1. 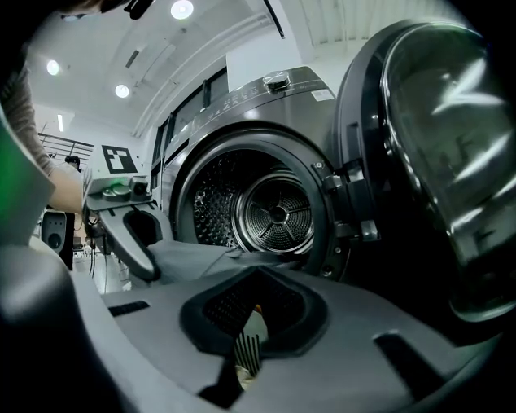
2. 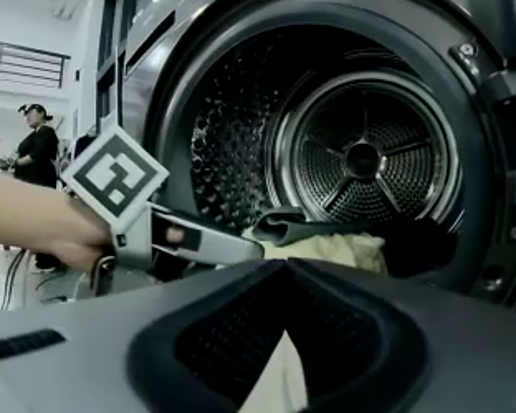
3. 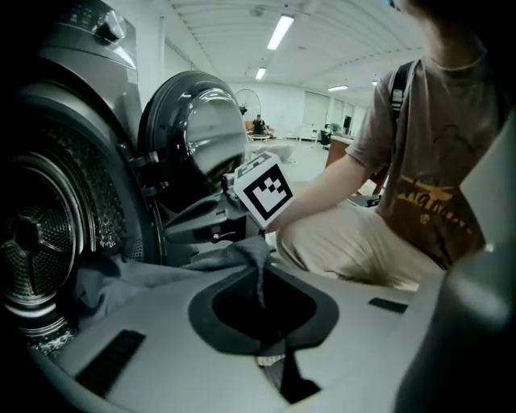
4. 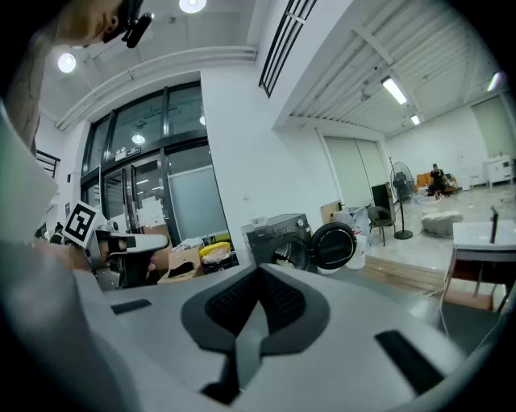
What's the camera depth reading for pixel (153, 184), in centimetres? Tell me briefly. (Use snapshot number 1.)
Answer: About 323.8 cm from the camera.
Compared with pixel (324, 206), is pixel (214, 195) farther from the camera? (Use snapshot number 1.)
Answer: Yes
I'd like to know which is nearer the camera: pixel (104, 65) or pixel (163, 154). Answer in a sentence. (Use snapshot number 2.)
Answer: Pixel (163, 154) is closer.
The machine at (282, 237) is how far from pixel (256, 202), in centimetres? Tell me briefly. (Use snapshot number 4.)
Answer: Roughly 96.5 cm in a straight line.
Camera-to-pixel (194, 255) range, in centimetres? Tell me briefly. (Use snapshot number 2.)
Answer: Roughly 24.5 cm.
